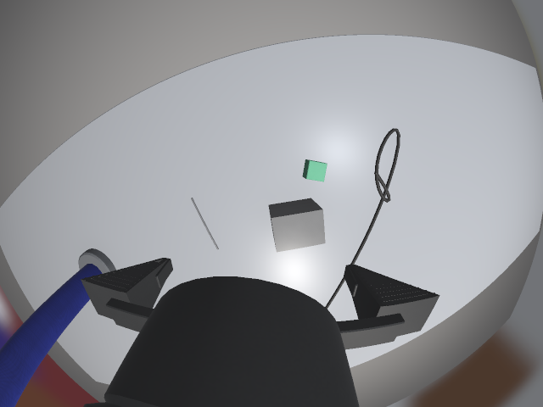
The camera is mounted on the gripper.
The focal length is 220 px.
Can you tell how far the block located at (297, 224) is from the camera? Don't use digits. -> Twenty-four centimetres.
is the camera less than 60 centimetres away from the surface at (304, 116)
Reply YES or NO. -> YES.
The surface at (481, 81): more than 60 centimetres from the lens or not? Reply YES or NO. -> NO.
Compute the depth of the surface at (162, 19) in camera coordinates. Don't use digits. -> Eighty-two centimetres.
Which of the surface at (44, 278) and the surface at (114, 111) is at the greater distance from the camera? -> The surface at (44, 278).
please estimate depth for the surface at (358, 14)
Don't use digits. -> Eighty-nine centimetres.
